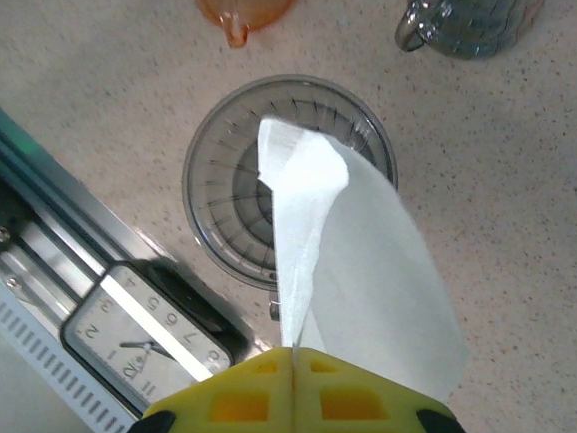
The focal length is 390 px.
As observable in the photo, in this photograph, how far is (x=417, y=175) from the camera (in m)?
0.349

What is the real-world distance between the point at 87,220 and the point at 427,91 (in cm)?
35.0

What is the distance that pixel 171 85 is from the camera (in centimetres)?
38.5

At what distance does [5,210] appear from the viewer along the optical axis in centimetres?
39.0

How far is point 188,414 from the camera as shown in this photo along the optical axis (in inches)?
2.42

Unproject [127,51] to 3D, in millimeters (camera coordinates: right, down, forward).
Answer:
(-162, -166, 394)

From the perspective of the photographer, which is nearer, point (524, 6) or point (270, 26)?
point (524, 6)

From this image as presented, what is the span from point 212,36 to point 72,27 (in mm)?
152

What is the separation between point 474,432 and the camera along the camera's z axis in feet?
1.087

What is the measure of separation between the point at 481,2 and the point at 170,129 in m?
0.283

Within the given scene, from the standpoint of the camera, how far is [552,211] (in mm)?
332

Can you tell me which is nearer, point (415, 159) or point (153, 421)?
point (153, 421)

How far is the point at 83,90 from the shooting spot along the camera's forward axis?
0.398 metres

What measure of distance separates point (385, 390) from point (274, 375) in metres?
0.021

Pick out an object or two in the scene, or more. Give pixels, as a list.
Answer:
- white paper coffee filter [352, 258]

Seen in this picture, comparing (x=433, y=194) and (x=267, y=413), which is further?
(x=433, y=194)

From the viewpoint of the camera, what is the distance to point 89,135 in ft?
1.295

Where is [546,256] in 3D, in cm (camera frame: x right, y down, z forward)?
(22.0, 3.4, 33.1)
